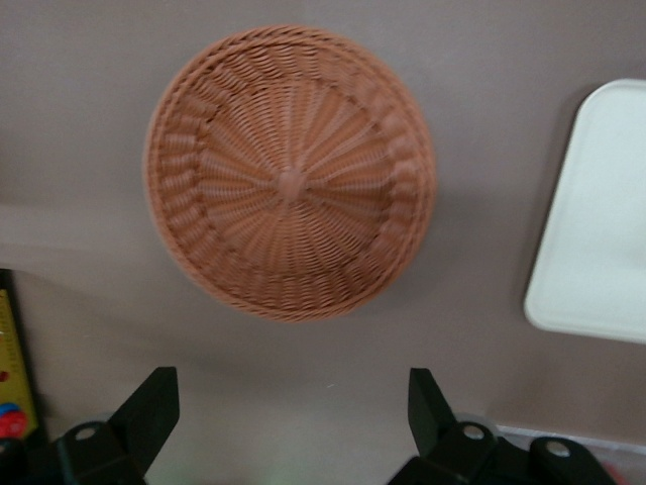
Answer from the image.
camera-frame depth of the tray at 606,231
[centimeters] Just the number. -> 41
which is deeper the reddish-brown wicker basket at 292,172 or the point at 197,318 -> point at 197,318
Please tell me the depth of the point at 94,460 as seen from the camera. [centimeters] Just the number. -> 9
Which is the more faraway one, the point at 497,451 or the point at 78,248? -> point at 78,248
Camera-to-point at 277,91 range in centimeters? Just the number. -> 40
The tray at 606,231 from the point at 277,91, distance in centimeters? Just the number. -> 38
